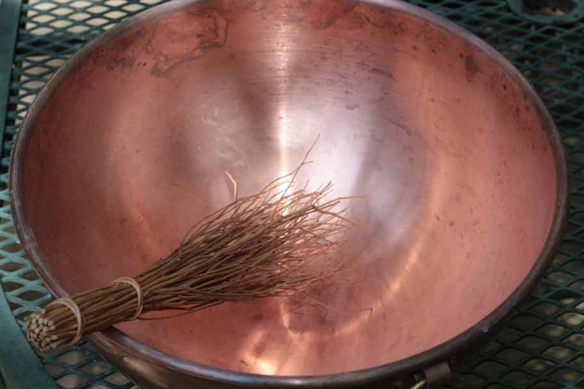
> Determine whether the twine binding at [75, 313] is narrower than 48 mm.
yes
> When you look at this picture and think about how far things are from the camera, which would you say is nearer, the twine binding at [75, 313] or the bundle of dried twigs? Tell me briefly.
The twine binding, by the look of it.
